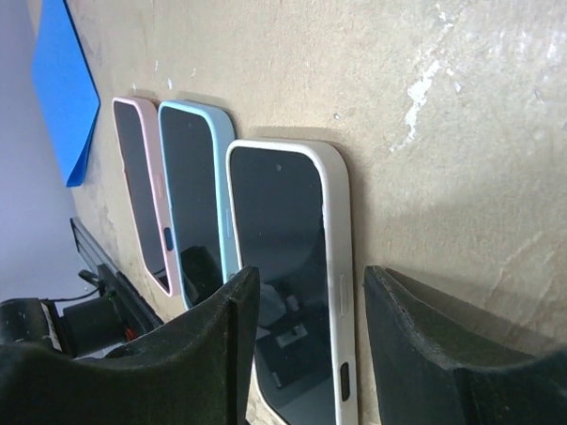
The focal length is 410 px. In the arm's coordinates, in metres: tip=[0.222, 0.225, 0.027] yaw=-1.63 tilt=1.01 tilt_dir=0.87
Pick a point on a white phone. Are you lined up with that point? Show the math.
White phone: at (287, 263)
Where the gripper would land, going straight down: (330, 267)
Offset right in the image ~ -0.028 m
Offset up in the image ~ -0.009 m
Image right, in the arm's axes = (cos(yaw), sin(yaw)) = (cos(-1.63), sin(-1.63)) = (-0.059, -0.998)
Image up, in the arm's axes = (-sin(yaw), cos(yaw)) = (0.998, -0.059)
Move = offset right * image right + offset up * image up = -0.028 * (-0.059, -0.998) + (-0.009) * (0.998, -0.059) = (-0.007, 0.028) m
New position = tip + move = (0.222, 0.225) + (-0.007, 0.028) = (0.215, 0.253) m
Length of the move = sqrt((-0.007)**2 + 0.028**2) = 0.029 m
Lined up (within 0.02 m)? 0.029 >= 0.02, so no
